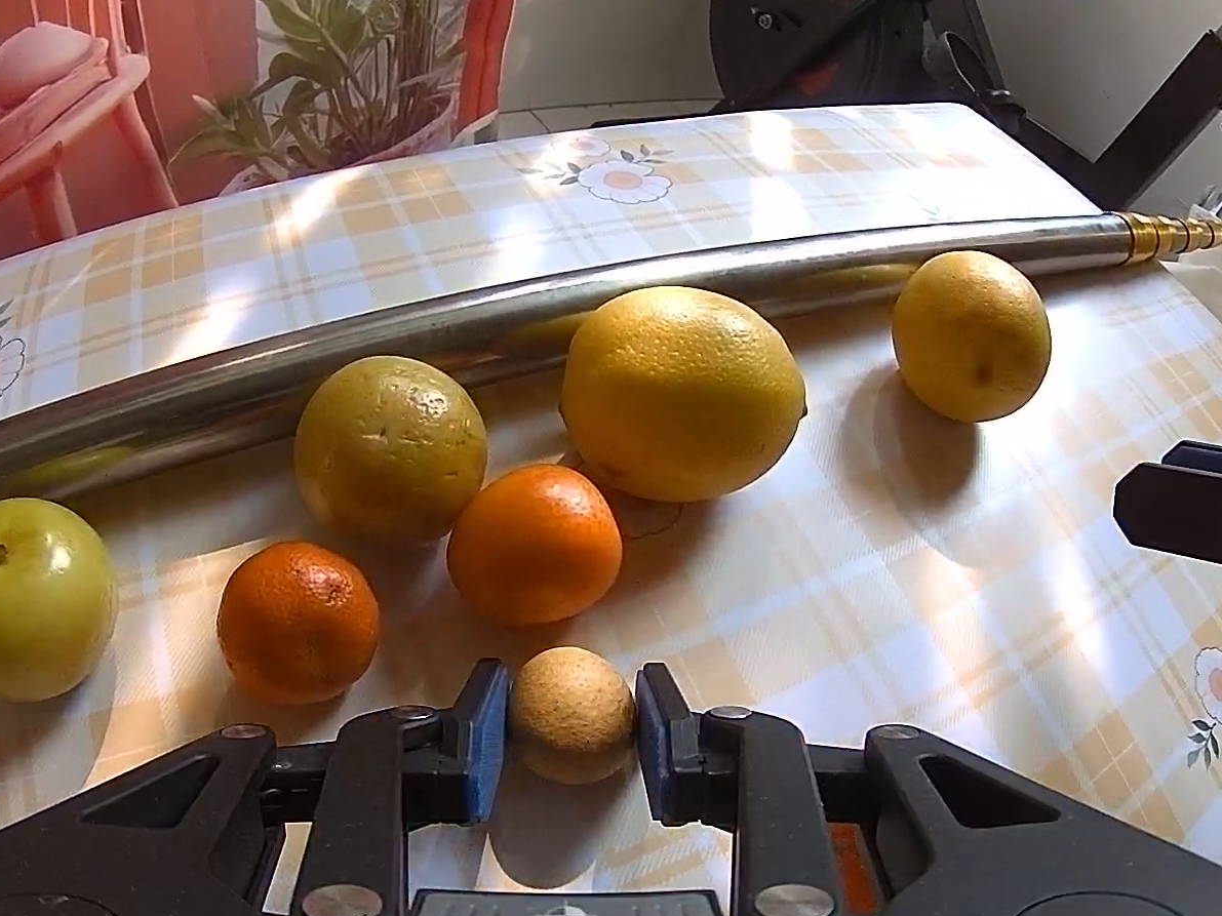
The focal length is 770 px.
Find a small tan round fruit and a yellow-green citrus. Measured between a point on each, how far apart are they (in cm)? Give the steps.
Small tan round fruit: at (573, 727), depth ≈ 13.8 cm
Yellow-green citrus: at (390, 447), depth ≈ 16.0 cm
Gap in the image plane ≈ 6.6 cm
Depth gap = 16.0 − 13.8 = 2.2 cm
Total distance = √(gap in the image plane² + depth gap²) = √(6.6² + 2.2²) = 7.0 cm
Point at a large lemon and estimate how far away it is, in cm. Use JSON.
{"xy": [682, 394], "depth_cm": 17.3}
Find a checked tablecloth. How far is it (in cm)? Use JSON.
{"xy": [942, 604], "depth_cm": 19.6}
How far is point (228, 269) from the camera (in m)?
0.251
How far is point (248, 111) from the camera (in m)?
0.580
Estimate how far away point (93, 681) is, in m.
0.157
